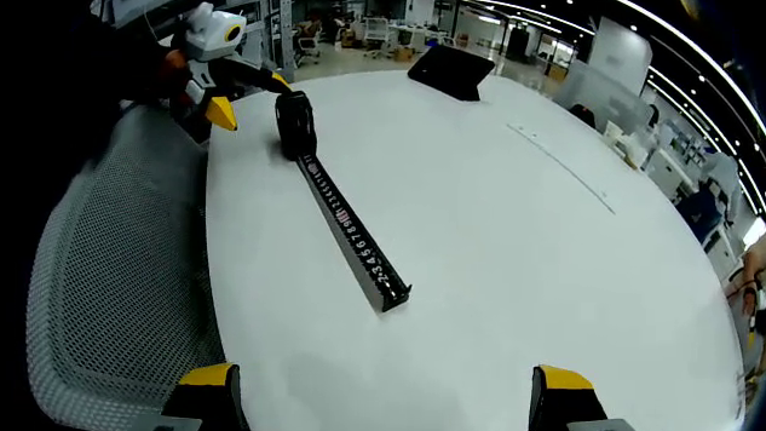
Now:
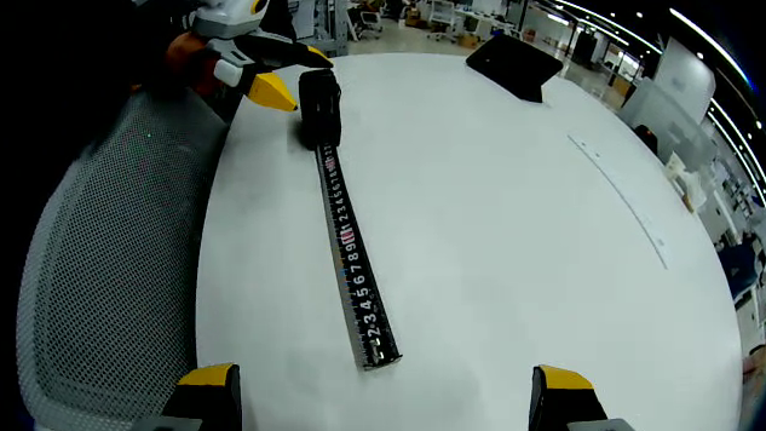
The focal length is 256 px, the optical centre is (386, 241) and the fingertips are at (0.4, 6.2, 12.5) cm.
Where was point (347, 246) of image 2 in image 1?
[350, 236]
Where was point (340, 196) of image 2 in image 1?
[329, 191]
